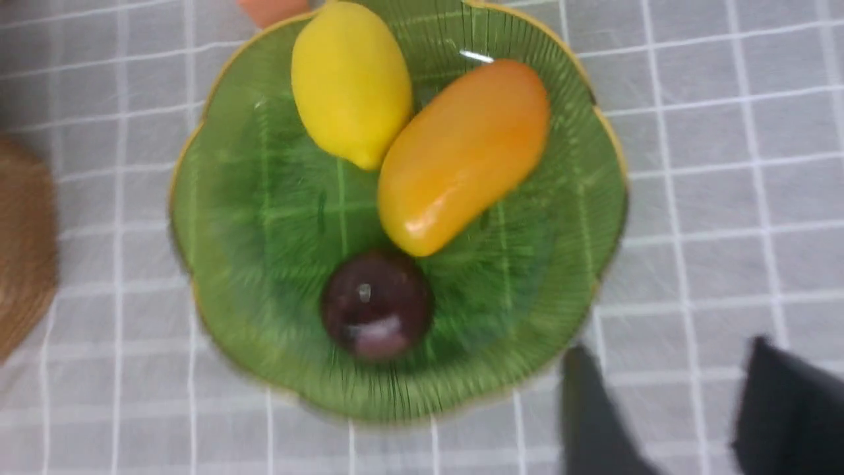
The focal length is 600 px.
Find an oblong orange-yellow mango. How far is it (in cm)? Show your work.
Location: (467, 149)
Opposite edges: (380, 220), (543, 85)
Size in pixels = √((543 - 380)² + (220 - 85)²) = 212 px
Actual size ≈ 11.1 cm
Distance = focal length × actual size / size in pixels = 600 × 11.1 / 212 = 31.4 cm
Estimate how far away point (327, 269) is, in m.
0.36
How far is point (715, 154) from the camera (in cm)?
34.0
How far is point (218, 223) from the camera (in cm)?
35.9
